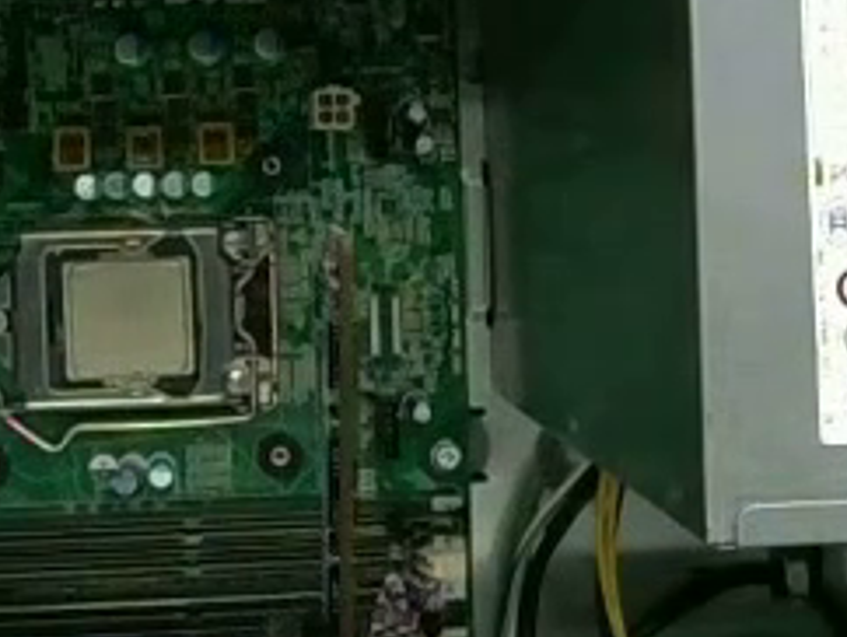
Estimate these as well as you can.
To fit around the CPU socket, the fingers should spread 2.6in.
